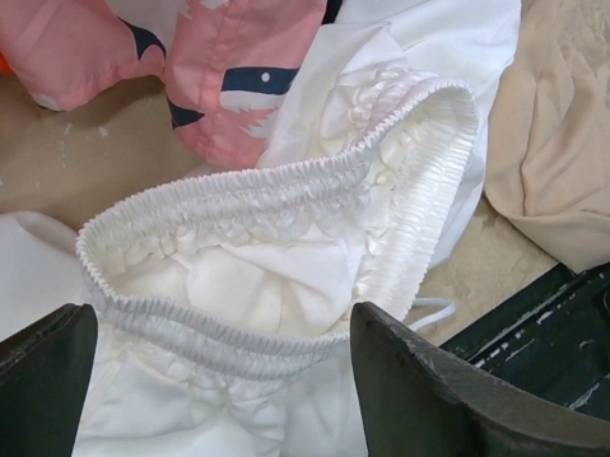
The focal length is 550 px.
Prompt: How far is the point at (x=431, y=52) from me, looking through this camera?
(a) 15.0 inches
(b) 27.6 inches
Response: a

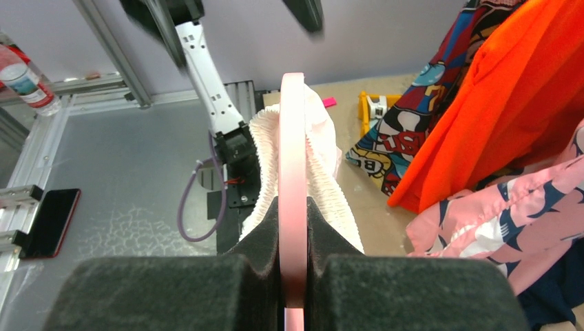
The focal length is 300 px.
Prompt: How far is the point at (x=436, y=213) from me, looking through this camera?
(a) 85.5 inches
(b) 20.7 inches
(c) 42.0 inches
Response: b

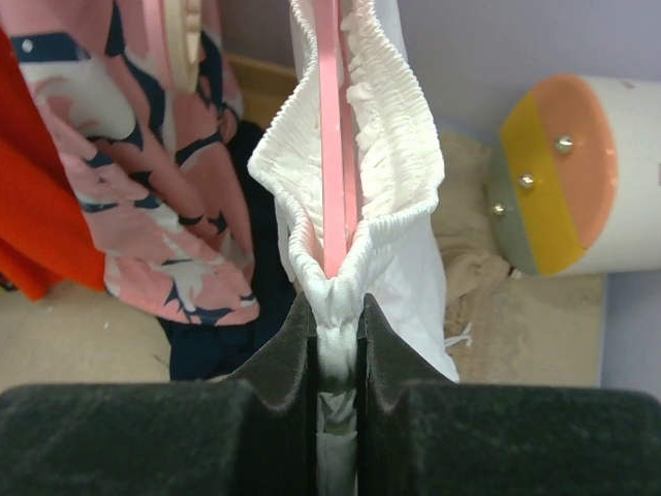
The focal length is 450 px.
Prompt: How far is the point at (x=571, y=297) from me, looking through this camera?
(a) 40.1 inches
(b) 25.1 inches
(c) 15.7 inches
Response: b

